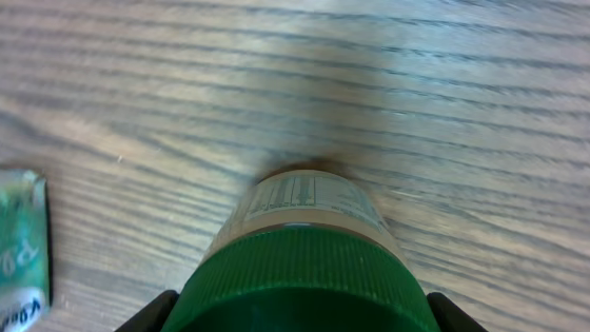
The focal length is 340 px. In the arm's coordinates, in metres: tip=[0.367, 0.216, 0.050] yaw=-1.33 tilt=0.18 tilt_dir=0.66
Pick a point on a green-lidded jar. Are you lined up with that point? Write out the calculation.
Green-lidded jar: at (303, 306)
Going straight down, the gripper lands at: (320, 235)
Error right in the image ≈ 0.002 m
Error up in the image ≈ 0.023 m, ignoring height (the point only appears below the landing spot because of the viewpoint)
Image right, in the arm's axes = (cos(yaw), sin(yaw)) = (cos(-1.33), sin(-1.33)) = (0.238, -0.971)
Image up, in the arm's axes = (-sin(yaw), cos(yaw)) = (0.971, 0.238)
Move = error right × image right + error up × image up = 0.002 × (0.238, -0.971) + 0.023 × (0.971, 0.238) = (0.023, 0.004) m
Goal = tip + move = (0.367, 0.216) + (0.023, 0.004) = (0.390, 0.220) m
Length of the move = √(0.023² + 0.004²) = 0.023 m
Lined up (within 0.02 m)? 0.023 ≥ 0.02, so no
